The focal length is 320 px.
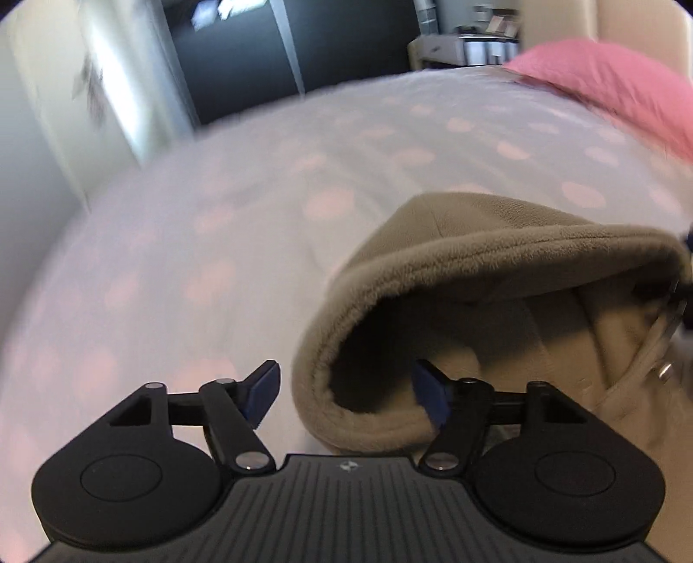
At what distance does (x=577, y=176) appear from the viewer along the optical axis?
14.83 inches

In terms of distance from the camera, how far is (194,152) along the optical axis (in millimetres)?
754

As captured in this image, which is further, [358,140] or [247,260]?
[358,140]

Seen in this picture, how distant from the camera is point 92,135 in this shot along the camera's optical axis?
1.253 metres

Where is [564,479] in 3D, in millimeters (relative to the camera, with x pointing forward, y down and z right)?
(45, 38, 43)

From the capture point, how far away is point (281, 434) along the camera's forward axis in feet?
0.675

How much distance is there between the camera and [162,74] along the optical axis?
136.6cm

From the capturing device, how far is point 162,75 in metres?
1.372

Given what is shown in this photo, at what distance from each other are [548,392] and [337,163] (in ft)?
1.575

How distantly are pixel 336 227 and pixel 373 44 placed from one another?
196.4cm

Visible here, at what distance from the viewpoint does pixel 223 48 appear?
1445 millimetres

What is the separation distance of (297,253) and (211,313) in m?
0.112

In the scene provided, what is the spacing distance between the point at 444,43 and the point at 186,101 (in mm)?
1545

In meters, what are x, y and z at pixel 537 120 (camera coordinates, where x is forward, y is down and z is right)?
(0.546, -0.368, 0.412)

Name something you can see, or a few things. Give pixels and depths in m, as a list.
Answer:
- hood (497,256): 0.128 m

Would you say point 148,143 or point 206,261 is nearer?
point 206,261

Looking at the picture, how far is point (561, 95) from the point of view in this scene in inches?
27.14

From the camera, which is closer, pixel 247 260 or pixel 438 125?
pixel 247 260
